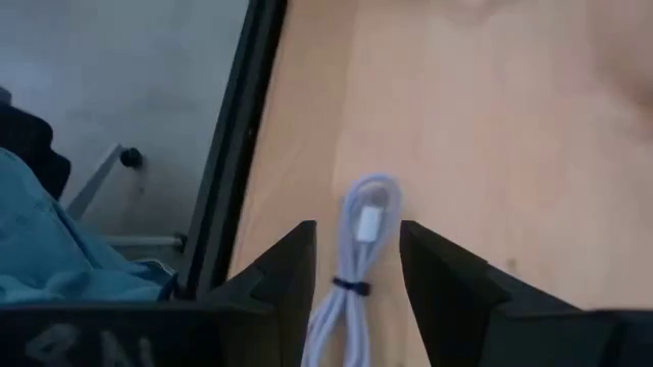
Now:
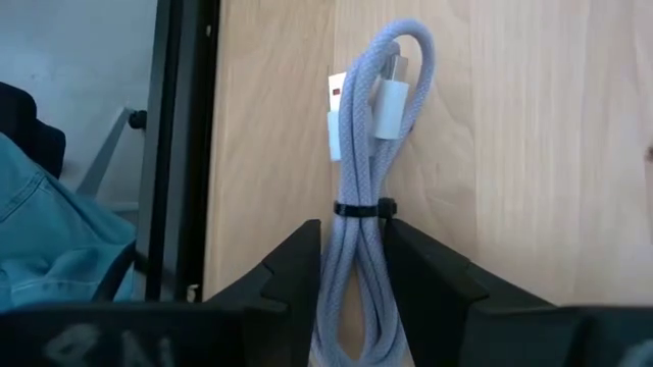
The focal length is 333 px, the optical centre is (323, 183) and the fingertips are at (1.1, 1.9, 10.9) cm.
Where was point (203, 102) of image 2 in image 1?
[240, 185]
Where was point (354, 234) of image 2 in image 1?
[341, 301]
